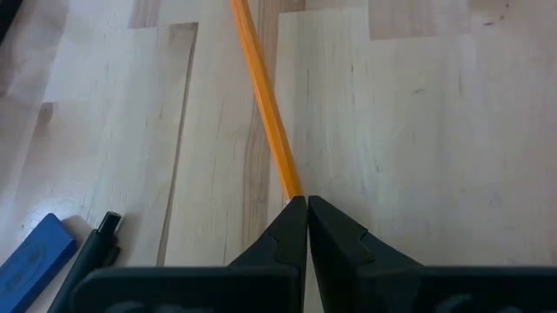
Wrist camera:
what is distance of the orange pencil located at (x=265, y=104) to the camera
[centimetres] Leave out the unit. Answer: 12.6
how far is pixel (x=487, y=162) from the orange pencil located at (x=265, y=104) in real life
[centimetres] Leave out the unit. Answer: 9.1
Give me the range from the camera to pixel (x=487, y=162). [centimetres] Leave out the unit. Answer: 10.5
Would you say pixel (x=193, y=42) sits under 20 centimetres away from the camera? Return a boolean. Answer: True
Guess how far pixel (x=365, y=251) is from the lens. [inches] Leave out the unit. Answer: 2.5
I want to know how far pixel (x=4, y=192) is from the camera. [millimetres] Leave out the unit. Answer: 140
